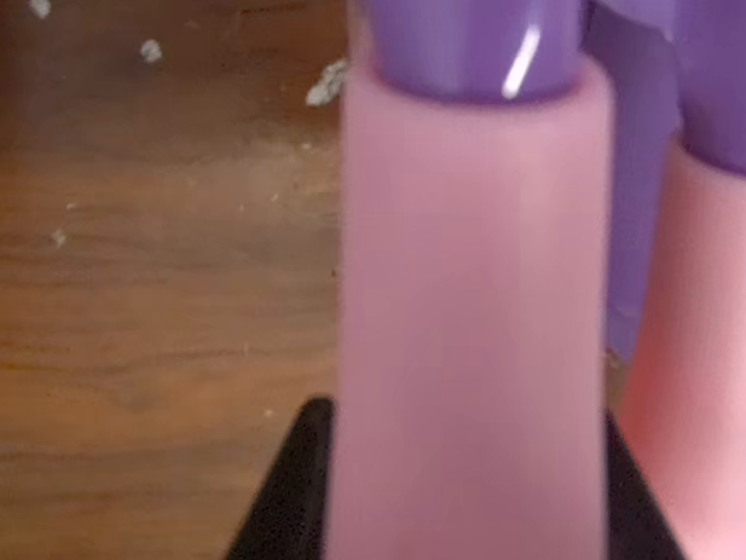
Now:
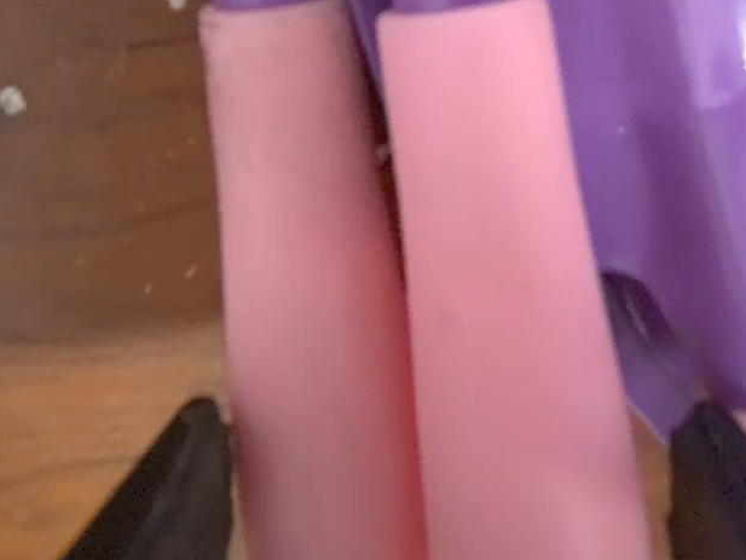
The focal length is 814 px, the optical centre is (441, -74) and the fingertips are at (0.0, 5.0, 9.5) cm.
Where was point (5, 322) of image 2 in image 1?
[129, 231]
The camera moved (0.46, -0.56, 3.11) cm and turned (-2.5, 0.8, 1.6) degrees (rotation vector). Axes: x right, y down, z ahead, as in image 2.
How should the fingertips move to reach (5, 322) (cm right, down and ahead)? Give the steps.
Same point in image 1: (129, 231)
Lens distortion: small
Corrected for the turn = (129, 231) rotated by (2.5, -0.8, -1.6) degrees = (129, 201)
Disparity in x = 129 − 5 = 124 px
Pixels from centre = 129 − 441 = -312 px
Depth = (focal length × move right − pixels from centre × move ahead) / disparity = (814 × 0.46 − (-312) × 3.11) / 124 = (374.44 − (-970.32)) / 124 = 1344.76 / 124 = 10.8 cm
Right of the camera ≈ -5.8 cm
Down from the camera ≈ 4.9 cm
From the fingertips = (right, down, depth) − fingertips = (-5.8, 4.9, 10.8) − (0.0, 5.0, 9.5) = (-5.8, -0.1, 1.3) cm
Between the fingers? no
